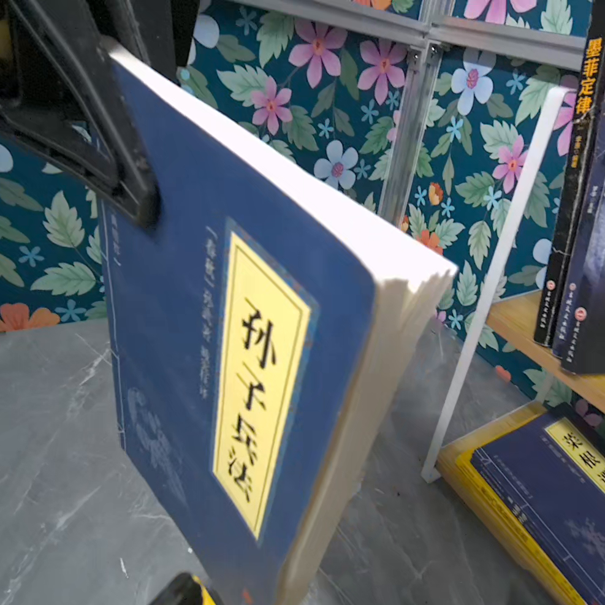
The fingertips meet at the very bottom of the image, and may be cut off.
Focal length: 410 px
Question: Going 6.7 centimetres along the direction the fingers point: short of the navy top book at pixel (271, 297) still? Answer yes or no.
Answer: no

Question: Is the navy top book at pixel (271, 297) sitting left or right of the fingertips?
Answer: left

